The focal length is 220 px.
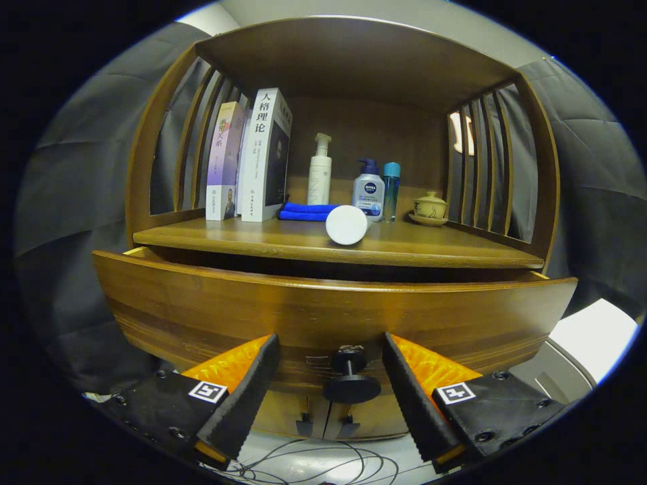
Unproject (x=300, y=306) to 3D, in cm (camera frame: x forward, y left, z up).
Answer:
(13.4, 1.5, -4.6)

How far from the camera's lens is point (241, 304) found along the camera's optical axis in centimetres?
13.6

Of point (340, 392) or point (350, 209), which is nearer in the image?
point (340, 392)

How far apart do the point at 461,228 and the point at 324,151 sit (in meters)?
0.348

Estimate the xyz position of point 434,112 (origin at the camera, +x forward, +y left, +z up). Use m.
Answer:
(0.464, -0.305, 0.432)

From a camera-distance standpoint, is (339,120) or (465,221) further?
(339,120)

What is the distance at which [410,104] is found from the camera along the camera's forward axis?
45.5 cm

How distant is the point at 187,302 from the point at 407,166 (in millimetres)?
562

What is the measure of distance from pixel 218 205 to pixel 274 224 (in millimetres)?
106

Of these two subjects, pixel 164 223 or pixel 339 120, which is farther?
pixel 339 120

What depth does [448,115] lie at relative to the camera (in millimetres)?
439

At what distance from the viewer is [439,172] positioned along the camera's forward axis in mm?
508

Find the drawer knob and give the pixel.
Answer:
(350, 378)

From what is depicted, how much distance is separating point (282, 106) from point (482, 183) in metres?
0.437

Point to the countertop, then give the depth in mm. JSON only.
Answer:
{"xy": [237, 236], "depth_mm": 225}

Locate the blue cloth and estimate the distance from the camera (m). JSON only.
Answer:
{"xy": [304, 209], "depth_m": 0.371}

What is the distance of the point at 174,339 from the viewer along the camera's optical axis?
15.3 cm

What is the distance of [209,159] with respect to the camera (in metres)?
0.305

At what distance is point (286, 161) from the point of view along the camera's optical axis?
45.0 centimetres

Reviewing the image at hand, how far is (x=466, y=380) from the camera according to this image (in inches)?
2.67
